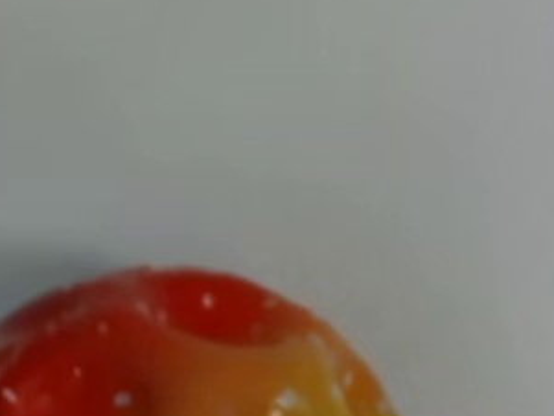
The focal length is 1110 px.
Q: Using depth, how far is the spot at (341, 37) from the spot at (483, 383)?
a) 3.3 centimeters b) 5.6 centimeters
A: b) 5.6 centimeters
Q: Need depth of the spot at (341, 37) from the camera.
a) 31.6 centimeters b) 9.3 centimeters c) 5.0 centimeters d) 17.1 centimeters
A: d) 17.1 centimeters
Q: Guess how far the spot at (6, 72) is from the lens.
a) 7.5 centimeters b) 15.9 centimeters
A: b) 15.9 centimeters
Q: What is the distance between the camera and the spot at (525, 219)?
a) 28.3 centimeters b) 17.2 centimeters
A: b) 17.2 centimeters
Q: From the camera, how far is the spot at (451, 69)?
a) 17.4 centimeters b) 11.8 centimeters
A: a) 17.4 centimeters
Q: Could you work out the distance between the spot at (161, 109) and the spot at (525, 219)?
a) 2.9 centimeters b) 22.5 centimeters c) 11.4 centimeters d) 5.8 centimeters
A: d) 5.8 centimeters
